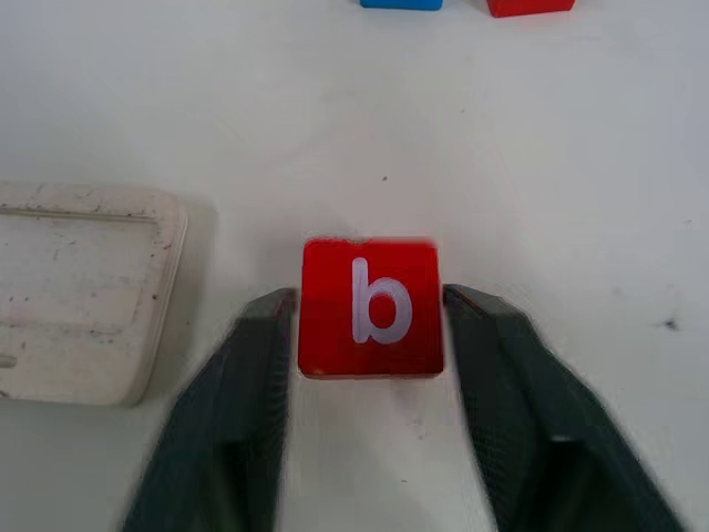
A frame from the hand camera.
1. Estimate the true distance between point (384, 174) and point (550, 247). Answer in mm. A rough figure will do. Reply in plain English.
The distance from point (384, 174) to point (550, 247) is 58 mm.
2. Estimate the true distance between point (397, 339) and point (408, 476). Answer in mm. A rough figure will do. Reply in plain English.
The distance from point (397, 339) to point (408, 476) is 38 mm.
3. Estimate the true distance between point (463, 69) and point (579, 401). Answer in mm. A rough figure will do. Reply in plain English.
The distance from point (463, 69) to point (579, 401) is 140 mm.
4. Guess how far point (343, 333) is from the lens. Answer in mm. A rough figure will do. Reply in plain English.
Looking through the camera, point (343, 333) is about 97 mm away.
